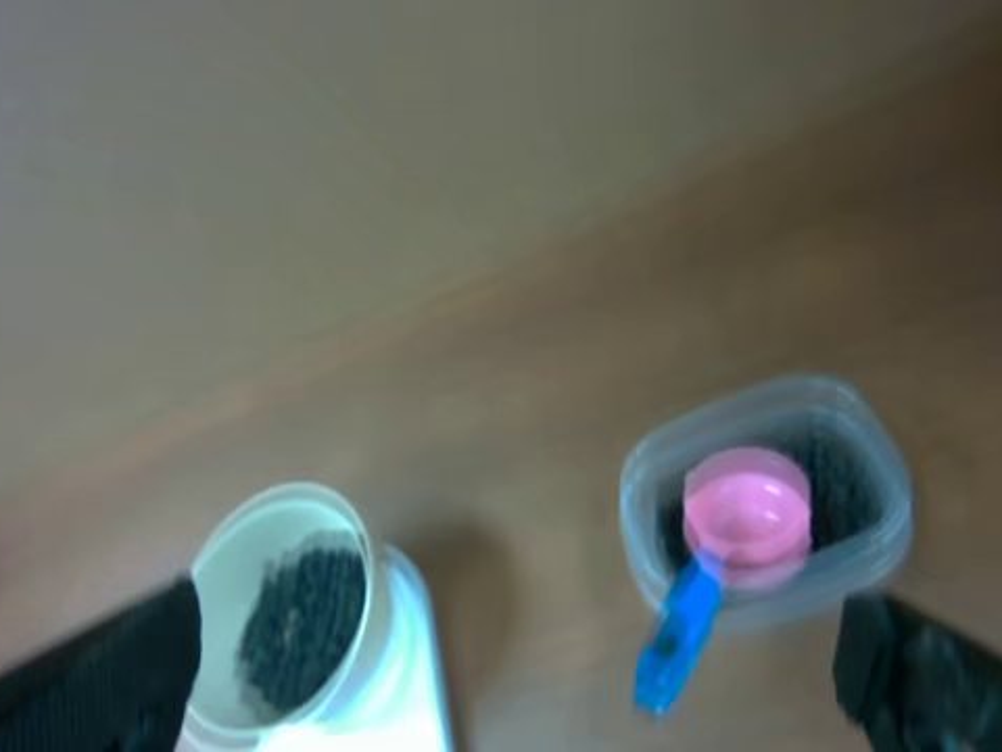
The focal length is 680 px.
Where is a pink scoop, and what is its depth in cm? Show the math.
Position in the image: (748, 487)
Opposite edges: (685, 518), (808, 518)
Apparent size = 808 − 685 = 123 px
Physical size ≈ 7.2 cm
Distance from the camera = focal length × physical size / apparent size = 680 × 7.2 / 123 = 39.8 cm
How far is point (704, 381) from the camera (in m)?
0.536
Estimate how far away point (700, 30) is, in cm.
54.5
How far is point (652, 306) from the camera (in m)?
0.592
